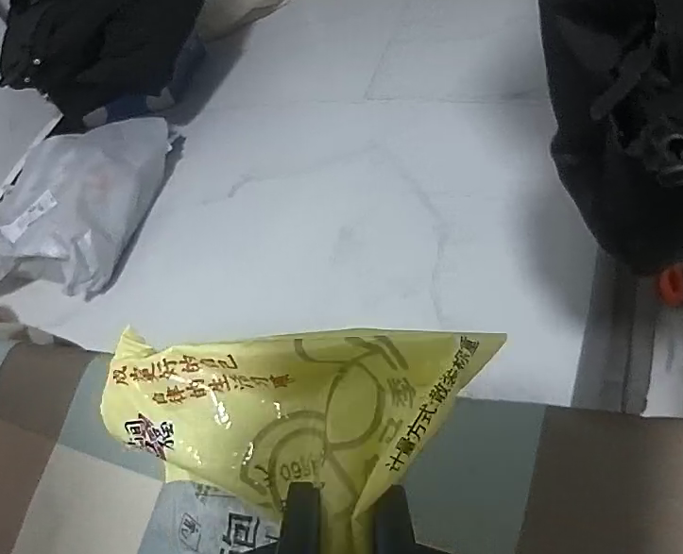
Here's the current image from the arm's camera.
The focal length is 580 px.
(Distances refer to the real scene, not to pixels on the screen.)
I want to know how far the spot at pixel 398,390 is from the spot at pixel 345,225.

73.5 centimeters

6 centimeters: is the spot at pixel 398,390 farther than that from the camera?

yes

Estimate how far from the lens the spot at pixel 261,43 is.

129.5 centimeters

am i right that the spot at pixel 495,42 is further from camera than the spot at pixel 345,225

yes

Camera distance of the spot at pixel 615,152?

26.2 centimeters

